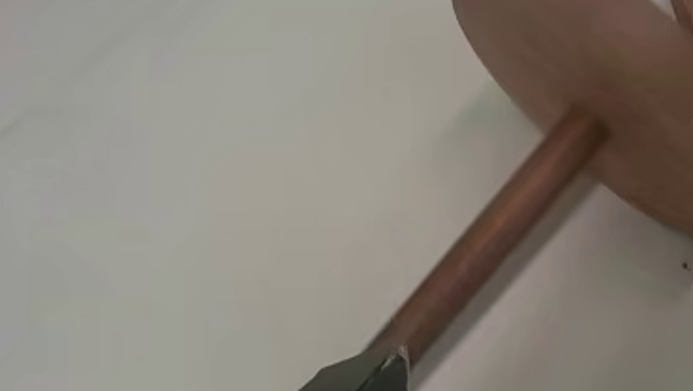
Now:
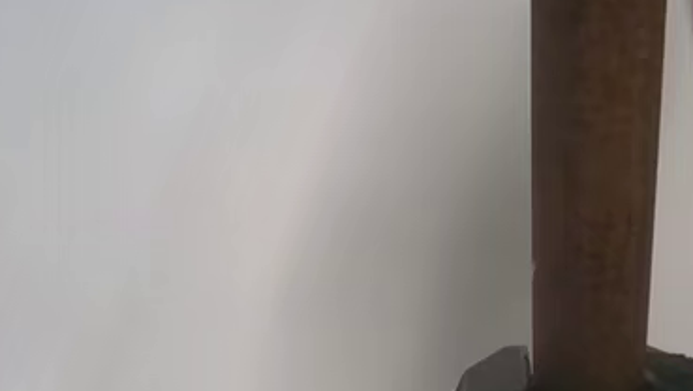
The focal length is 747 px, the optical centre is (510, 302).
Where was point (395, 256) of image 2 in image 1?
[375, 46]
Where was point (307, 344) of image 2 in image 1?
[285, 89]
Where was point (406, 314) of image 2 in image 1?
[364, 87]
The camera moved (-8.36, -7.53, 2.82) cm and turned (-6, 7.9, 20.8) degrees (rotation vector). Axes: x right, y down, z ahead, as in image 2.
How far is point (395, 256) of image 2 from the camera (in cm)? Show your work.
Match in image 1: (375, 46)
Lens distortion: small
With the camera's turn undone = (375, 46) rotated by (6, -7.9, -20.8) degrees = (154, 34)
Disparity in x = 154 - 395 = -241 px
Pixels from centre = 154 - 510 = -356 px
Depth = (focal length * move right - pixels from centre * move ahead) / disparity = (747 * (-8.36) - (-356) * 2.82) / (-241) = (-6244.92 - (-1003.92)) / (-241) = -5241 / (-241) = 21.7 cm
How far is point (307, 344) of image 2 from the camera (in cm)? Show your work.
Match in image 1: (285, 89)
Lens distortion: small
With the camera's turn undone = (285, 89) rotated by (6, -7.9, -20.8) degrees = (77, 111)
Disparity in y = 111 - 344 = -233 px
Pixels from centre = 111 - 302 = -191 px
Depth = (focal length * move down - pixels from centre * move ahead) / disparity = (747 * (-7.53) - (-191) * 2.82) / (-233) = (-5624.91 - (-538.62)) / (-233) = -5086.29 / (-233) = 21.8 cm
